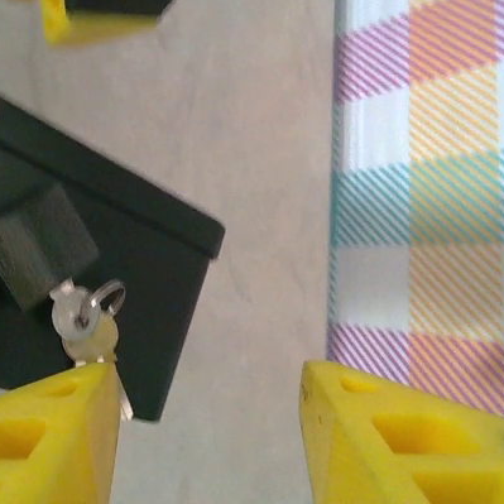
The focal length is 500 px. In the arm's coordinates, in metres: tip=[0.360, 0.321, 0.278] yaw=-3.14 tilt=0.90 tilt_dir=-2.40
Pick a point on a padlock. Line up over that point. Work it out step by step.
Padlock: at (30, 245)
Where the gripper would land: (21, 335)
Error right in the image ≈ -0.002 m
Error up in the image ≈ 0.029 m
Image right, in the arm's axes = (cos(yaw), sin(yaw)) = (cos(-3.14), sin(-3.14)) = (-1.000, -0.002)
Image up, in the arm's axes = (-sin(yaw), cos(yaw)) = (0.002, -1.000)
Move = error right × image right + error up × image up = -0.002 × (-1.000, -0.002) + 0.029 × (0.002, -1.000) = (0.002, -0.029) m
Target = tip + move = (0.360, 0.321) + (0.002, -0.029) = (0.362, 0.292) m
Distance to move = √(0.002² + (-0.029)²) = 0.029 m
Lined up to begin with (within 0.02 m)? 0.029 ≥ 0.02, so no
